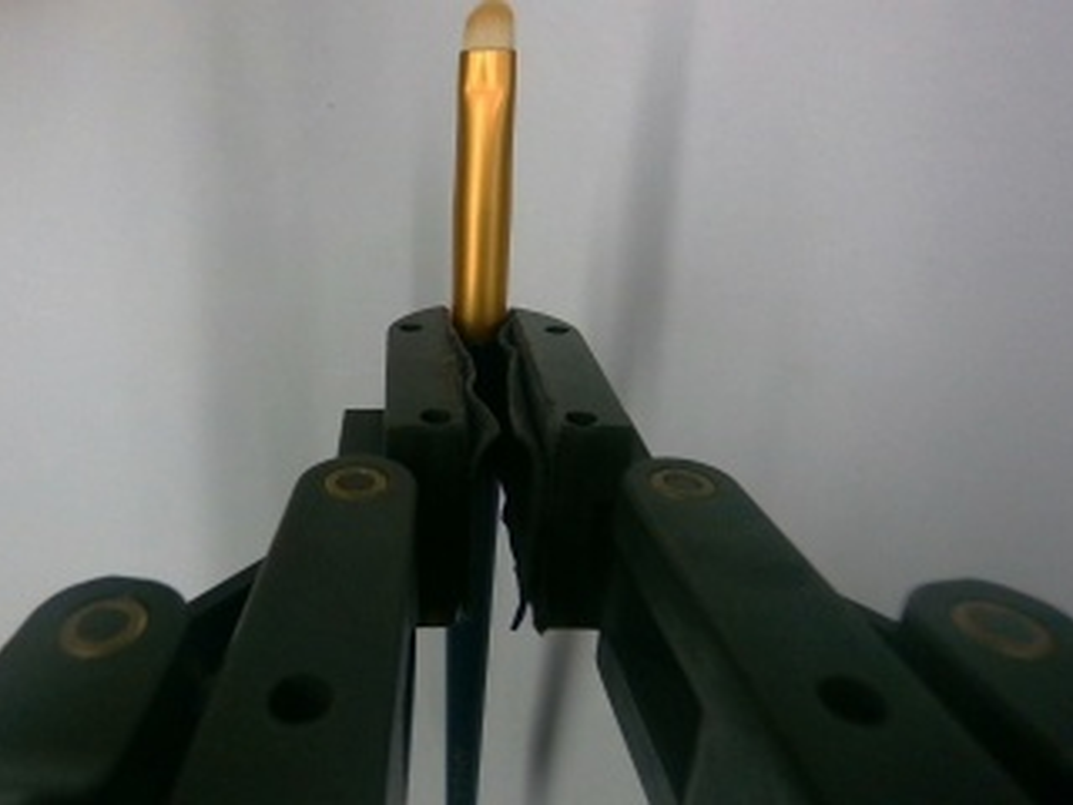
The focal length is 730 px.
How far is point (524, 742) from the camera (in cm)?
16.1
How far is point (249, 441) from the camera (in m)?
0.162
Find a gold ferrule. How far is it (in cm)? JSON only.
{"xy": [484, 65], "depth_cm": 8.8}
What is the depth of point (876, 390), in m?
0.132
